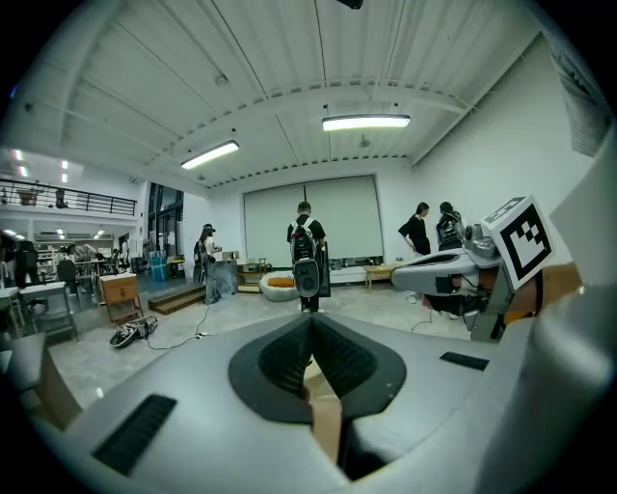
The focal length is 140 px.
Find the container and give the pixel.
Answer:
(326, 406)

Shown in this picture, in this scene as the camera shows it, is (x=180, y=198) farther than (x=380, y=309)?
Yes

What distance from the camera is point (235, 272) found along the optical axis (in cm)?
337.3

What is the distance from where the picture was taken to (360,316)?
1.874m

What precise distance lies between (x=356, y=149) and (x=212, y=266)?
13.011 feet

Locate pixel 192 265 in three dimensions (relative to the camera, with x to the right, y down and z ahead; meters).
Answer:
(-3.733, 0.686, 3.905)

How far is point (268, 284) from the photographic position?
9.662ft

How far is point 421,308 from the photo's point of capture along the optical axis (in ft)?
5.826

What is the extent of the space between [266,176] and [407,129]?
3388 millimetres

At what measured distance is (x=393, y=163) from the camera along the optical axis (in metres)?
3.110

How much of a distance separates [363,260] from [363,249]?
292mm

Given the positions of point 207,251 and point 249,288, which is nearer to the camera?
point 207,251

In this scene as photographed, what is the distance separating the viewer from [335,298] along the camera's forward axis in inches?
105.42

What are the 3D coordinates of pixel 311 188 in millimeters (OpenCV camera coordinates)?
(75, -1461, 3656)

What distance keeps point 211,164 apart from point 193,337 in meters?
3.332

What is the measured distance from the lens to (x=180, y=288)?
2.763 metres

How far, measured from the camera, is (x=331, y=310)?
220.2 centimetres

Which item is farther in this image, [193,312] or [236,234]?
[236,234]
